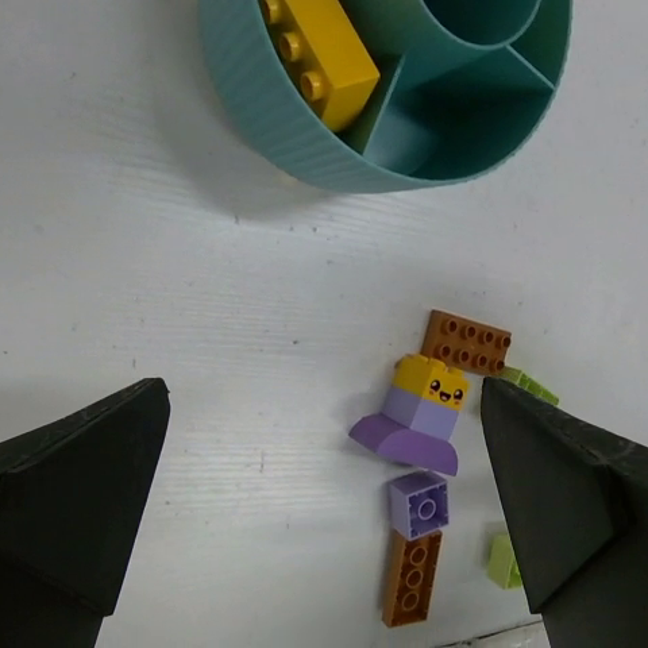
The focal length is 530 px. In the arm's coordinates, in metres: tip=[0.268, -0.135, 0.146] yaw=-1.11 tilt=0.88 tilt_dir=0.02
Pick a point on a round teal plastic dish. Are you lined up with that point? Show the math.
Round teal plastic dish: at (411, 138)
Where the gripper would land if lowered vertically: (206, 336)
Error right in the picture ≈ 0.104 m
Error up in the picture ≈ 0.102 m
Picture right, in the arm's axes = (cos(yaw), sin(yaw)) = (cos(-1.11), sin(-1.11)) = (0.445, -0.896)
Picture up, in the arm's axes = (-sin(yaw), cos(yaw)) = (0.896, 0.445)
Move = error right · picture right + error up · picture up = 0.104 · (0.445, -0.896) + 0.102 · (0.896, 0.445) = (0.138, -0.048) m
Goal = tip + move = (0.268, -0.135) + (0.138, -0.048) = (0.406, -0.183) m
Distance to move = √(0.138² + (-0.048)²) = 0.146 m
Lined up (within 0.02 m)? 0.146 ≥ 0.02, so no
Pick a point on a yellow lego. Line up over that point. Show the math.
Yellow lego: at (423, 377)
Where the gripper would land if lowered vertically: (206, 336)
Error right in the picture ≈ 0.119 m
Error up in the picture ≈ -0.029 m
Picture right, in the arm's axes = (cos(yaw), sin(yaw)) = (cos(-1.11), sin(-1.11)) = (0.445, -0.896)
Picture up, in the arm's axes = (-sin(yaw), cos(yaw)) = (0.896, 0.445)
Move = error right · picture right + error up · picture up = 0.119 · (0.445, -0.896) + (-0.029) · (0.896, 0.445) = (0.027, -0.120) m
Goal = tip + move = (0.268, -0.135) + (0.027, -0.120) = (0.295, -0.255) m
Distance to move = √(0.027² + (-0.120)²) = 0.123 m
Lined up already (within 0.02 m)? 0.123 ≥ 0.02, so no
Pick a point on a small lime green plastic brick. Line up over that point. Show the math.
Small lime green plastic brick: at (504, 573)
Where the gripper would land if lowered vertically: (206, 336)
Error right in the picture ≈ 0.207 m
Error up in the picture ≈ -0.186 m
Picture right, in the arm's axes = (cos(yaw), sin(yaw)) = (cos(-1.11), sin(-1.11)) = (0.445, -0.896)
Picture up, in the arm's axes = (-sin(yaw), cos(yaw)) = (0.896, 0.445)
Move = error right · picture right + error up · picture up = 0.207 · (0.445, -0.896) + (-0.186) · (0.896, 0.445) = (-0.075, -0.268) m
Goal = tip + move = (0.268, -0.135) + (-0.075, -0.268) = (0.193, -0.403) m
Distance to move = √((-0.075)² + (-0.268)²) = 0.278 m
Lined up already (within 0.02 m)? 0.278 ≥ 0.02, so no
